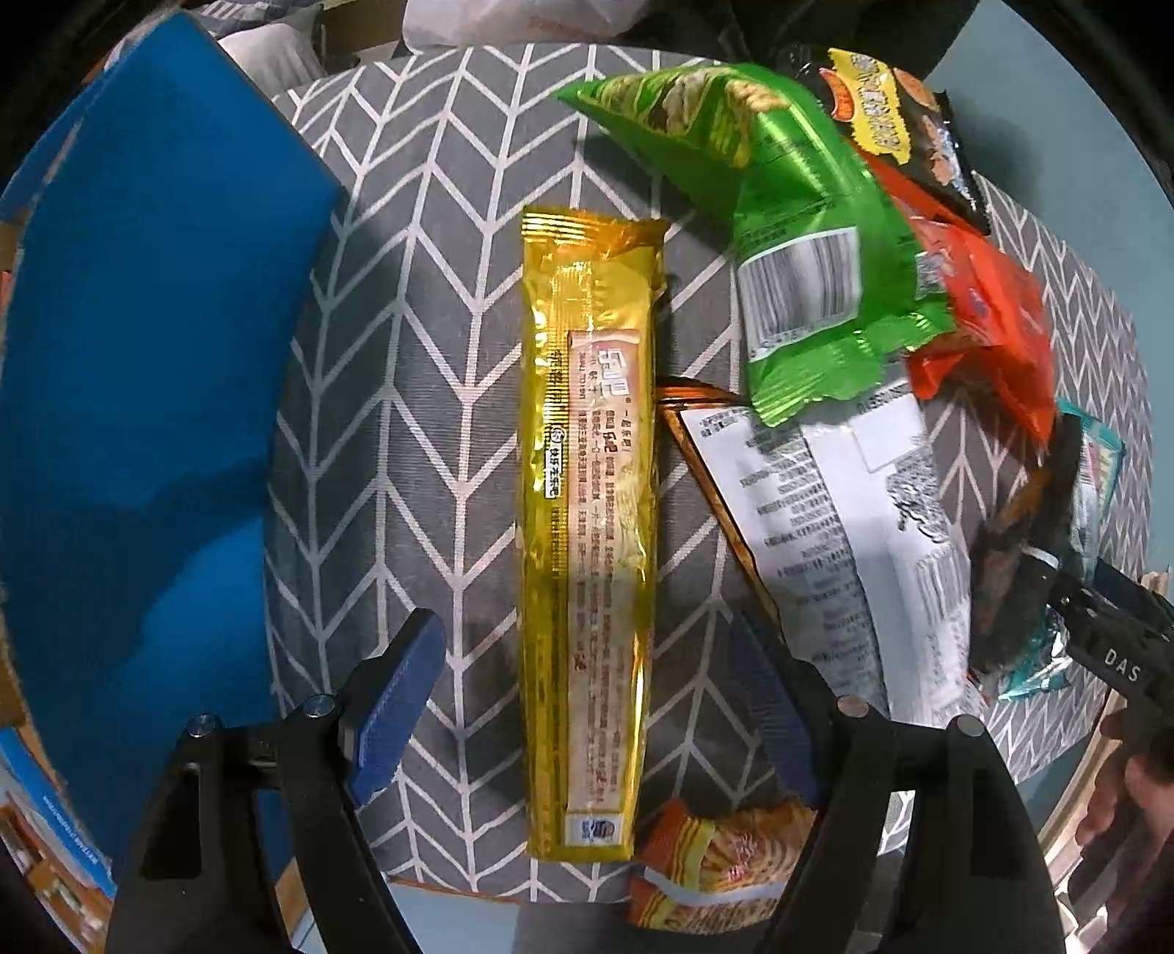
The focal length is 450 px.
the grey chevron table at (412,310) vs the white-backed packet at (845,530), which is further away the grey chevron table
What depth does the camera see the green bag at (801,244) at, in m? 0.076 m
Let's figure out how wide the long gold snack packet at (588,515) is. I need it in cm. 3.2 cm
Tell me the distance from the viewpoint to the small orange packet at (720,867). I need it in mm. 109 mm
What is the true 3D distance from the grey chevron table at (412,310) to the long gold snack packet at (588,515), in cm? 8.6 cm
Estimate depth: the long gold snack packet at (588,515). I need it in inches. 4.0 in
